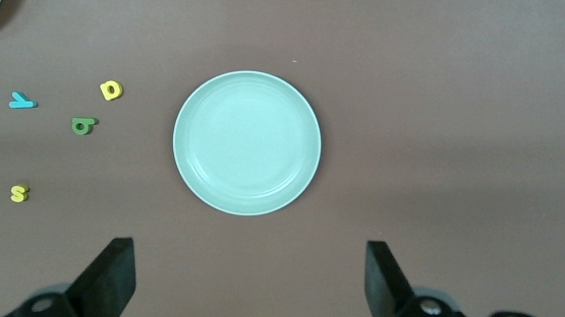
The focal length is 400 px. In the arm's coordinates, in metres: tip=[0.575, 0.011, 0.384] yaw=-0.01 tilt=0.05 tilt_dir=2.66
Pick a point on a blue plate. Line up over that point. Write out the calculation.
Blue plate: pixel (246, 134)
Spot straight below the gripper: (281, 124)
Error right in the image ≈ -0.049 m
Error up in the image ≈ -0.014 m
Image right, in the arm's axes = (cos(yaw), sin(yaw)) = (cos(-0.01), sin(-0.01)) = (1.000, -0.010)
Image up, in the arm's axes = (-sin(yaw), cos(yaw)) = (0.010, 1.000)
Move = error right × image right + error up × image up = -0.049 × (1.000, -0.010) + (-0.014) × (0.010, 1.000) = (-0.049, -0.014) m
Target = tip + move = (0.575, 0.011) + (-0.049, -0.014) = (0.526, -0.003) m
Distance to move = √((-0.049)² + (-0.014)²) = 0.051 m
Lined up already (within 0.02 m)? 0.051 ≥ 0.02, so no
